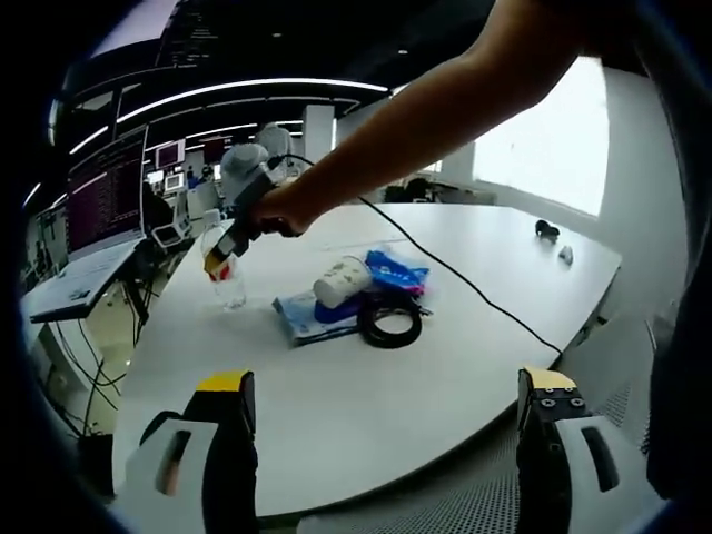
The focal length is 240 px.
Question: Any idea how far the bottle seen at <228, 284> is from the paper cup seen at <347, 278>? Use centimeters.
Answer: 21.3 centimeters

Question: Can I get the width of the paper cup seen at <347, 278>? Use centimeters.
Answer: 5.6 centimeters

